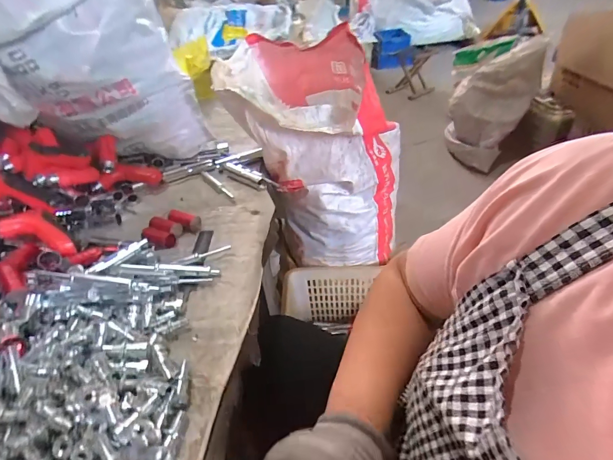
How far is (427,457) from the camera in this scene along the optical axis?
0.829 feet

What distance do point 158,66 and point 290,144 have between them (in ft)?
1.249

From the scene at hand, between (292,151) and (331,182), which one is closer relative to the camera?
(292,151)

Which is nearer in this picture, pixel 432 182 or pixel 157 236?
pixel 157 236

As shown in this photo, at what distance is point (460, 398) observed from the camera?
215 millimetres

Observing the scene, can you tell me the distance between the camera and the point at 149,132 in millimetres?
789

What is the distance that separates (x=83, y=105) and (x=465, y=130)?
6.187 ft

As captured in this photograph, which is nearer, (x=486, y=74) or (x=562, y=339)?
(x=562, y=339)

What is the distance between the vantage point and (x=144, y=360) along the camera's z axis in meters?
0.408

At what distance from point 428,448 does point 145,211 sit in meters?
0.685

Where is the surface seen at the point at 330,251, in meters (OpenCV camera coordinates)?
(0.068, 0.061, 0.932)

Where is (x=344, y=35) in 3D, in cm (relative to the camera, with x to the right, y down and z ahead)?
(8.3, -42.4, 72.4)

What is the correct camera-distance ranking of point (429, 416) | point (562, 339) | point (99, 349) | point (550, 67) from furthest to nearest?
point (550, 67) → point (99, 349) → point (429, 416) → point (562, 339)

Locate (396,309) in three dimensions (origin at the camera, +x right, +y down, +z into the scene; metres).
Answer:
(0.104, 0.092, 0.383)

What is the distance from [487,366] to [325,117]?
1.740 ft

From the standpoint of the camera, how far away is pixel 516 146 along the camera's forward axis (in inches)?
72.47

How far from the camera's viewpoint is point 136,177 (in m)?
0.763

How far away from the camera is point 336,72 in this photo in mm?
849

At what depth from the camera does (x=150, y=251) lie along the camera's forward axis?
0.573m

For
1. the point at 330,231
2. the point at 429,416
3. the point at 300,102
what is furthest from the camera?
the point at 300,102

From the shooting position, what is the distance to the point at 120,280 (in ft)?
1.594

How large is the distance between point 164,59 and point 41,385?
70.3 centimetres

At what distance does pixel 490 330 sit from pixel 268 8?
1928 mm
